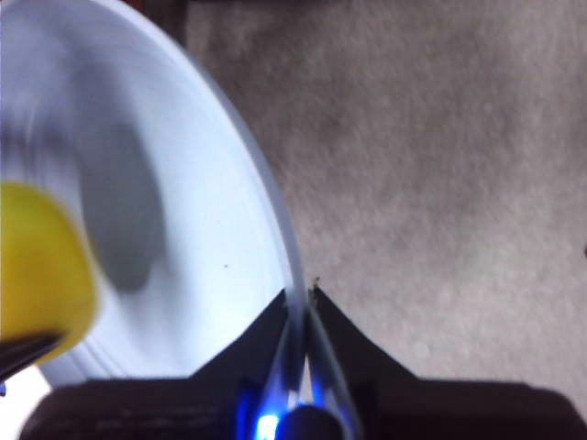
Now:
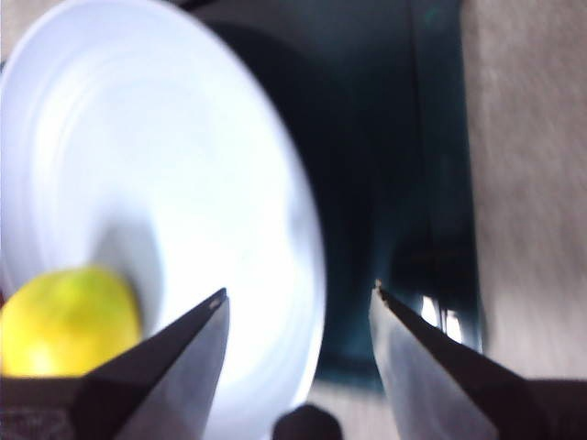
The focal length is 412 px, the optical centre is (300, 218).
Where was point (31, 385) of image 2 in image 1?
on the gripper
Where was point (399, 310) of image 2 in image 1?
on the gripper
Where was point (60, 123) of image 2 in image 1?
out of view
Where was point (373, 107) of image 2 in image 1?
out of view
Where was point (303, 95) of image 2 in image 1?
out of view
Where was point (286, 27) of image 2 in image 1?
out of view
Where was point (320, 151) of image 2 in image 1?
out of view
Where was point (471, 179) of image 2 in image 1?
out of view
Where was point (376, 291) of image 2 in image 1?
on the gripper
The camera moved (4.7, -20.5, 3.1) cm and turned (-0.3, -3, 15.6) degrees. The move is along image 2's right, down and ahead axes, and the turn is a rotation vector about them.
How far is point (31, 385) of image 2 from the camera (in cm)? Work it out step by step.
Same point in image 1: it moves with the camera, so can't triangulate
Depth ~ 5.7 cm
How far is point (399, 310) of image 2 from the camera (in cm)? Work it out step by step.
Same point in image 1: it moves with the camera, so can't triangulate
Depth ~ 11.2 cm
